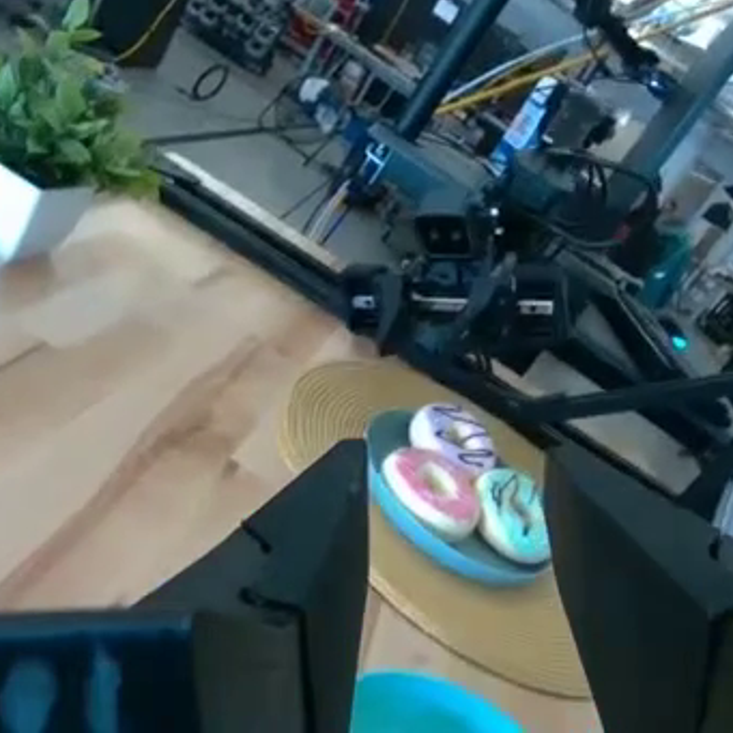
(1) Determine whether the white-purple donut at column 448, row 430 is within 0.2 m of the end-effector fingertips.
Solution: nope
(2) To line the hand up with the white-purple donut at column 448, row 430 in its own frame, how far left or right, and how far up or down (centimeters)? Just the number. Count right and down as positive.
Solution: [2.4, 19.3]
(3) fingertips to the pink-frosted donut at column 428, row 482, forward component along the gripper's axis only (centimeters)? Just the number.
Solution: 33.8
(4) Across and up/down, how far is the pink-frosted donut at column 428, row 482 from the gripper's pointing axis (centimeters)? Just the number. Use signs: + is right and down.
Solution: [0.6, 20.1]
